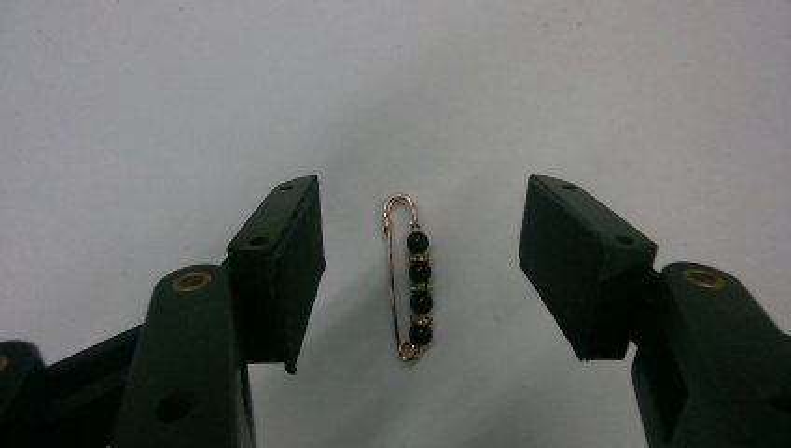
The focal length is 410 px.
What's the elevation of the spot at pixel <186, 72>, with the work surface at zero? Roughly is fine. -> It's 0 mm up.
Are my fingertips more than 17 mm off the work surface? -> yes
